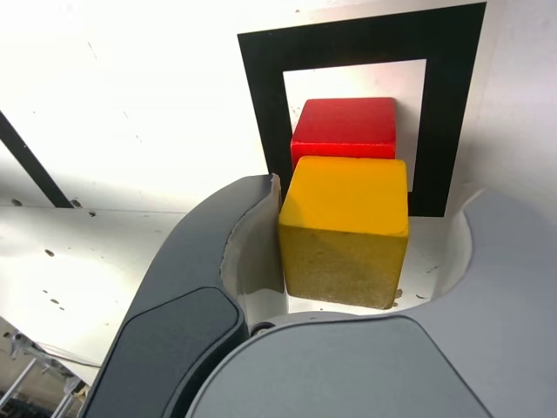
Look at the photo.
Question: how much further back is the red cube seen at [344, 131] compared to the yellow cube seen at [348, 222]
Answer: About 1.3 inches

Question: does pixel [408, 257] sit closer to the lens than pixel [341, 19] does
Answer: No

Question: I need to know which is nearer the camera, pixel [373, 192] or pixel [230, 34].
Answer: Pixel [373, 192]

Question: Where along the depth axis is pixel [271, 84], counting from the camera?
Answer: About 6.4 inches

